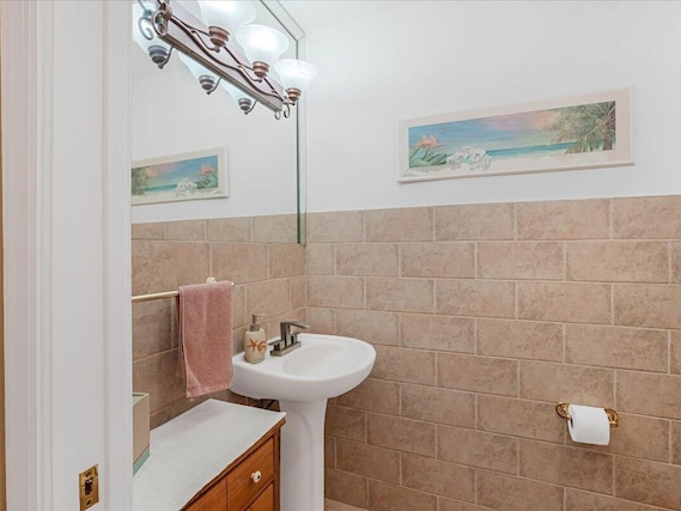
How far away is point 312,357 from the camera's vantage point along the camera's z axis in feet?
5.38

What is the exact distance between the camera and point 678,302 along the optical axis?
1239mm

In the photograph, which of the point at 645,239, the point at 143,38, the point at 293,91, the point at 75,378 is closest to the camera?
the point at 75,378

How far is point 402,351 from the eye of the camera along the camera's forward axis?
1666mm

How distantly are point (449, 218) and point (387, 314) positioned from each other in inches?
21.9

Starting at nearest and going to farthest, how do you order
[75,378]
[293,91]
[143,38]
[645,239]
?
[75,378] < [143,38] < [645,239] < [293,91]

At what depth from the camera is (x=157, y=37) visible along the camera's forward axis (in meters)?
1.09

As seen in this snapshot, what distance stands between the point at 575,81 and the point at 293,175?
1343mm

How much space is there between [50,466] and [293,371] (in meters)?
1.12

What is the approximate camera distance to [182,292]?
3.57 feet

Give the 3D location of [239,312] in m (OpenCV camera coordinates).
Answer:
(-0.42, 0.24, 1.45)

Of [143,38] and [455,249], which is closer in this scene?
[143,38]

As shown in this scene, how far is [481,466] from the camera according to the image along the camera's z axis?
1.51 m

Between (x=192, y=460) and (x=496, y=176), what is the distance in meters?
1.52

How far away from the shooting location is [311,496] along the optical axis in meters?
1.38

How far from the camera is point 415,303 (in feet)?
5.39

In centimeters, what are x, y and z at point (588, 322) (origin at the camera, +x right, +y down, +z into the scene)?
(101, 27, 136)

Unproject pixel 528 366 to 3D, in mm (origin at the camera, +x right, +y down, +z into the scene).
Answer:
(812, 480, 1443)

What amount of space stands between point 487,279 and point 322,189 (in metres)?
0.95

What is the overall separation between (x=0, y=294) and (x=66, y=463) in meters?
0.24

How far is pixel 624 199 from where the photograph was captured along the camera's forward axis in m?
1.30

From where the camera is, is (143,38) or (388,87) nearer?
(143,38)

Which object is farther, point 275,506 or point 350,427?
point 350,427
